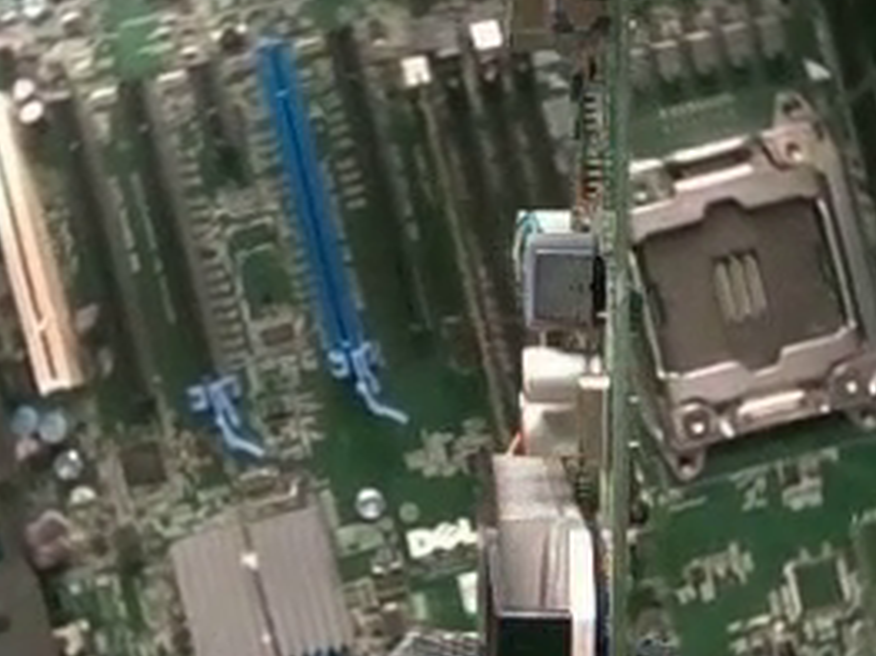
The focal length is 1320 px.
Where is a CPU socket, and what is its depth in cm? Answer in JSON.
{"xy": [761, 278], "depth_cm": 38.5}
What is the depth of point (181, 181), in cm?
38.2
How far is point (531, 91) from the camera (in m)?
0.382
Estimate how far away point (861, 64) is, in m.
0.387
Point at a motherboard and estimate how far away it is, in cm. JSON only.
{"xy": [234, 151], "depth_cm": 38.2}
